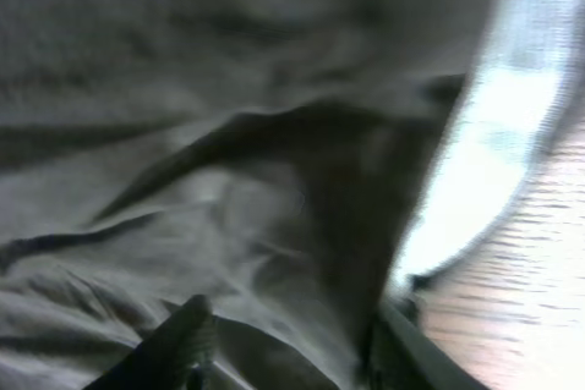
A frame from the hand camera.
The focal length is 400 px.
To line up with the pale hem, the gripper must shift right.
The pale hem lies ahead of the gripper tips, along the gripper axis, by 23 millimetres.
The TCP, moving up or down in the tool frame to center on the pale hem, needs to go 38 millimetres up.
